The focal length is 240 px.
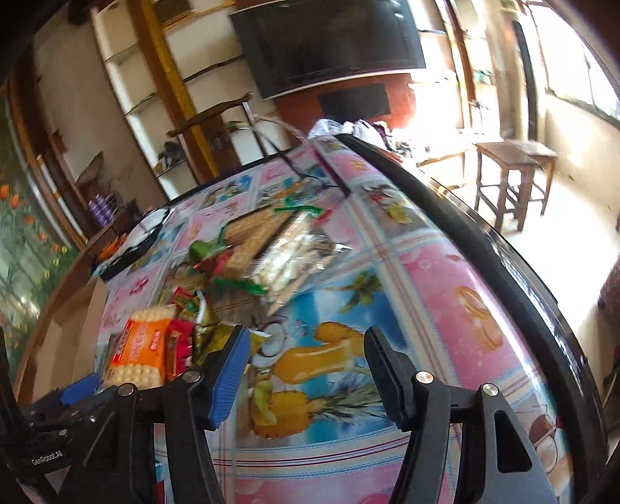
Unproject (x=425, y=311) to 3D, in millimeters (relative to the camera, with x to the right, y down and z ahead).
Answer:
(83, 30, 150)

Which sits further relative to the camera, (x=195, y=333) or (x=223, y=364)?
(x=195, y=333)

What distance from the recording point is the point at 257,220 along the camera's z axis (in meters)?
0.299

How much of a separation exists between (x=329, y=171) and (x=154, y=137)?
1527mm

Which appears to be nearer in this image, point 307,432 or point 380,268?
point 307,432

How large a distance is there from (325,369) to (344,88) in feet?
5.691

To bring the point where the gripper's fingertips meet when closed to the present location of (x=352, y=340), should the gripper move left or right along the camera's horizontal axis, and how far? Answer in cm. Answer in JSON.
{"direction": "right", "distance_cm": 3.1}

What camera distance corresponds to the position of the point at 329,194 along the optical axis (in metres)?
0.311

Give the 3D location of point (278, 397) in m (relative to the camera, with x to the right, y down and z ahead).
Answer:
(-0.019, 0.089, 0.145)

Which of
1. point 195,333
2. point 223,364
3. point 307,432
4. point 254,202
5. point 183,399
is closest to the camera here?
point 183,399

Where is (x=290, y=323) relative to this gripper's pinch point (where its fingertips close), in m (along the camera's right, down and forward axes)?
(-0.014, 0.009, 0.060)

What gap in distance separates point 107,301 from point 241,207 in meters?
0.322

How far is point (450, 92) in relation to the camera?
1.328 meters

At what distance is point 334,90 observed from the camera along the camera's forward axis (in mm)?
1278

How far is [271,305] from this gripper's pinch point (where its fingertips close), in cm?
6.1

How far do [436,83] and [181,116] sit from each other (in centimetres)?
194.1

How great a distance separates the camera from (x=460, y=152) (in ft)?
4.148

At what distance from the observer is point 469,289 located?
5.72 inches

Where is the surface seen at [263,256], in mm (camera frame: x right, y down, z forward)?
(-34, -9, 189)

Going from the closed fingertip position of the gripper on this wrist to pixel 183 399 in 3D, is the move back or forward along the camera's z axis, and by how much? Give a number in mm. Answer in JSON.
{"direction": "back", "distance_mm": 69}

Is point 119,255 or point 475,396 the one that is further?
point 119,255

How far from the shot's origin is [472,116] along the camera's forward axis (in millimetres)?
1358

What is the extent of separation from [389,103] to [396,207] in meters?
1.699

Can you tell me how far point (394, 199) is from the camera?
0.250 metres

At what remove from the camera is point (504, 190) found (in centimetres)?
91.3

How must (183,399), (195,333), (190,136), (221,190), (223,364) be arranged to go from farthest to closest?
(190,136) > (221,190) > (195,333) > (223,364) > (183,399)

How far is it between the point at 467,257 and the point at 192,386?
21.1 centimetres
